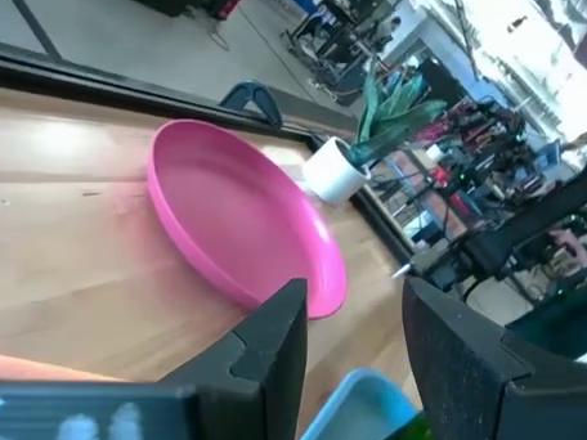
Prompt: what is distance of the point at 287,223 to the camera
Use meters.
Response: 0.523 m

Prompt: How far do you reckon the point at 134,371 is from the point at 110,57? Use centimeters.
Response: 245.3 cm

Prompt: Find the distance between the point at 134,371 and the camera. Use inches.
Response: 10.2 in

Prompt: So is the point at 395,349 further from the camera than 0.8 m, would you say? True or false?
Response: False

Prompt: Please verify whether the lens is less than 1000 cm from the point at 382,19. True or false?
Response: True

